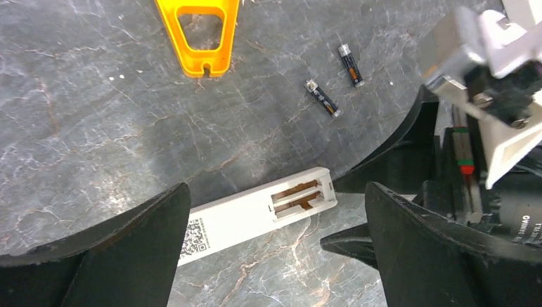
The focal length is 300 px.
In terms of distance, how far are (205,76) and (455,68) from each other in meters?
0.188

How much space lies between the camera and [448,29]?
122 millimetres

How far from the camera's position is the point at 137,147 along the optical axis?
0.778ft

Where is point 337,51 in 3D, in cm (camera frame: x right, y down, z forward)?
(6.4, -9.7, 28.6)

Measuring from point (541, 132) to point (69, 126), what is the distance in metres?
0.277

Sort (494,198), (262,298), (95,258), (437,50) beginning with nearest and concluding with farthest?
(95,258), (437,50), (494,198), (262,298)

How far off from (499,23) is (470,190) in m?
0.076

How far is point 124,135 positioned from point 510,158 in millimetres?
243

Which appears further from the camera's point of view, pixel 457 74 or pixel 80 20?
pixel 80 20

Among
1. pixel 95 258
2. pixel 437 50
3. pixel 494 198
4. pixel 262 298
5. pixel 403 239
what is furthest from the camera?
pixel 262 298

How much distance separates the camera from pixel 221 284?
257 mm

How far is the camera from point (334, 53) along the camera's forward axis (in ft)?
0.935

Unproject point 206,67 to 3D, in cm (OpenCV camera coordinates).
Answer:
(-5.1, -6.8, 24.3)

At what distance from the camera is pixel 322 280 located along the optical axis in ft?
0.934

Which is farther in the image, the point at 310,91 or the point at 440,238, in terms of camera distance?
the point at 310,91

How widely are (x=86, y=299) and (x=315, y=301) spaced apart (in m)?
0.252

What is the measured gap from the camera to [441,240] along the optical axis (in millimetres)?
78

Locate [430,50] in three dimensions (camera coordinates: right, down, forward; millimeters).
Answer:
(69, -44, 128)

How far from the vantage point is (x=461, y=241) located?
0.076m

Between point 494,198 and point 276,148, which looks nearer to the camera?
point 494,198

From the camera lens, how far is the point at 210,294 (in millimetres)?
255

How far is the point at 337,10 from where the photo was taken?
28.5cm
